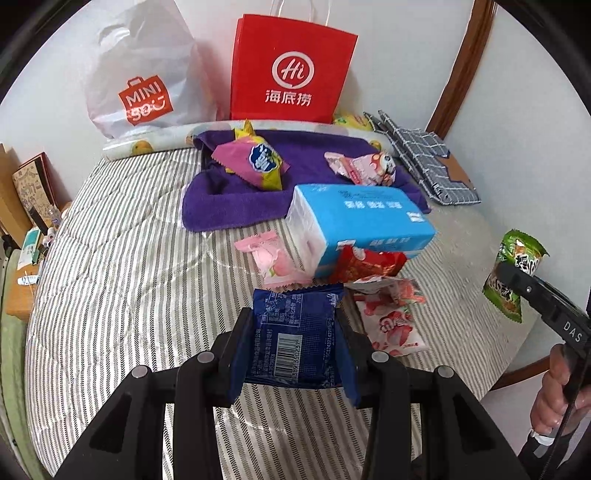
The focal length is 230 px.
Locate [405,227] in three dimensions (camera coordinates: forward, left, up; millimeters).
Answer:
(218, -121, 31)

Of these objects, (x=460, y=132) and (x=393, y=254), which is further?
(x=460, y=132)

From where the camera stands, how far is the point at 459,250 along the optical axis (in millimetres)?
314

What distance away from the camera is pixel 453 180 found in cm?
46.1

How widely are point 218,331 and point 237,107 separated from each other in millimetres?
420

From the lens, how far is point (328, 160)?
1.194 feet

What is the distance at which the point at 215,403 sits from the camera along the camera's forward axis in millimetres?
61

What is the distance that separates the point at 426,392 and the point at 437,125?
86.5cm

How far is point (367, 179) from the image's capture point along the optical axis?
0.324 meters

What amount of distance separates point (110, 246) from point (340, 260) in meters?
0.258

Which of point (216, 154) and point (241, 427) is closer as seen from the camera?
point (241, 427)

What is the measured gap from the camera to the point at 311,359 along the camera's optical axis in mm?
100

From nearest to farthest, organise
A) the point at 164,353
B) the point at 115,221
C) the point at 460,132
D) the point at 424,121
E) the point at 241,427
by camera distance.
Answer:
the point at 241,427 → the point at 164,353 → the point at 115,221 → the point at 460,132 → the point at 424,121

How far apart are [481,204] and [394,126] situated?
15.44 inches

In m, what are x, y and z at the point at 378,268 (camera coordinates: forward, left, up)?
(0.194, -0.078, -0.011)

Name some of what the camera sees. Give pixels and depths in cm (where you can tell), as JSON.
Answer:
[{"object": "panda packet", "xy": [364, 168], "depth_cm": 32.8}, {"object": "dark blue snack packet", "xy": [296, 347], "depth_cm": 10.2}, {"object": "red packet", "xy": [369, 264], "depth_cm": 19.2}, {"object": "purple-yellow bag", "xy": [259, 163], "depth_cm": 24.9}, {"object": "strawberry packet", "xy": [393, 325], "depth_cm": 18.5}, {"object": "white plastic bag", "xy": [142, 81]}]

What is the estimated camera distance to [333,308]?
11.1 centimetres

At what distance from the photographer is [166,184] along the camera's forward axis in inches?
11.19
